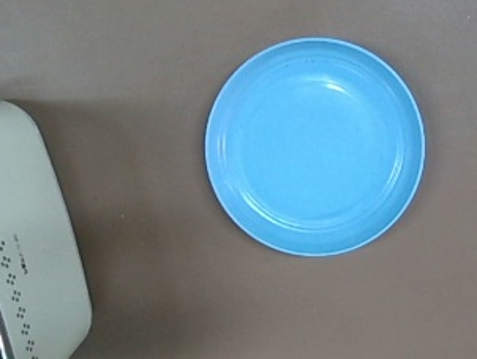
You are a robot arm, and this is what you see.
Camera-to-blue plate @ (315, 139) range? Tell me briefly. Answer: Close to 0.569m.
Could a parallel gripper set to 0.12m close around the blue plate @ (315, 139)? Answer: nope
